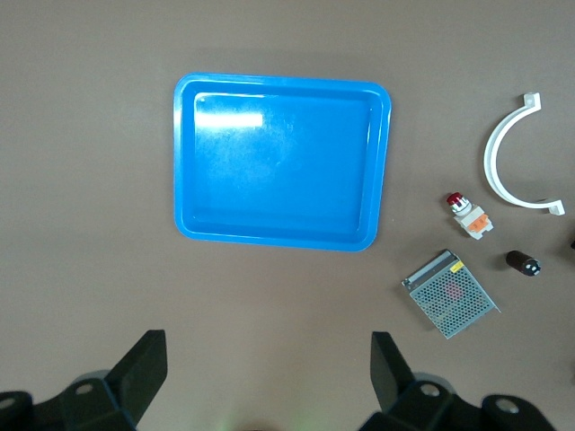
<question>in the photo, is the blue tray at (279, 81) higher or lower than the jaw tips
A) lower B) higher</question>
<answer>B</answer>
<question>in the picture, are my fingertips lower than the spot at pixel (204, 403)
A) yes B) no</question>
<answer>B</answer>
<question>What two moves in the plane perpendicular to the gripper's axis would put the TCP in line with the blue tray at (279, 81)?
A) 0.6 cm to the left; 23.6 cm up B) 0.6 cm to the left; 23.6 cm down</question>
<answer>A</answer>
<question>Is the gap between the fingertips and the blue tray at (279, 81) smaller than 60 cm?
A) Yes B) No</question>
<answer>A</answer>
